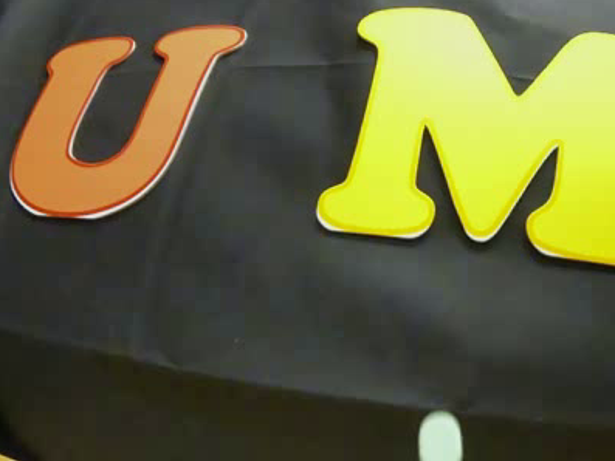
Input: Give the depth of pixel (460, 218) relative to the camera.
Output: about 405 mm
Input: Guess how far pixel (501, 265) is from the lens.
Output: about 387 mm
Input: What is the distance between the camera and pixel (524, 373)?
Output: about 354 mm
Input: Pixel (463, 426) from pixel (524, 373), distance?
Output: about 72 mm
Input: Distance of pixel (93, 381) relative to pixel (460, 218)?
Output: about 379 mm
